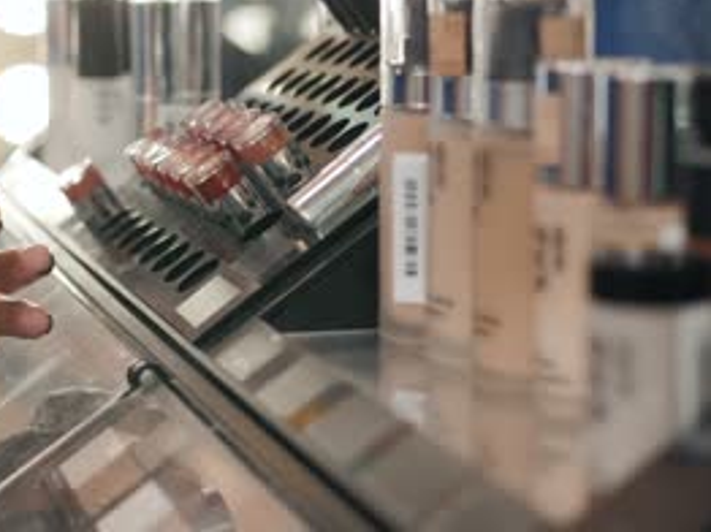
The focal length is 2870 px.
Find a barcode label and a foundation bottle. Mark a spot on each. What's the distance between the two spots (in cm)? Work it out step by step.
Barcode label: pixel (411, 226), depth ≈ 91.2 cm
Foundation bottle: pixel (506, 180), depth ≈ 84.9 cm
Offset in the image plane ≈ 2.5 cm
Depth offset = 91.2 - 84.9 = 6.3 cm
Total distance = sqrt(offset in the image plane^2 + depth offset^2) = sqrt(2.5^2 + 6.3^2) = 6.8 cm
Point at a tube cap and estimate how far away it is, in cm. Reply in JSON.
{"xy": [101, 36], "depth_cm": 129.0}
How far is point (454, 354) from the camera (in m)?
0.885
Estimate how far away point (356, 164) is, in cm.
100.4
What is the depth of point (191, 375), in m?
0.974
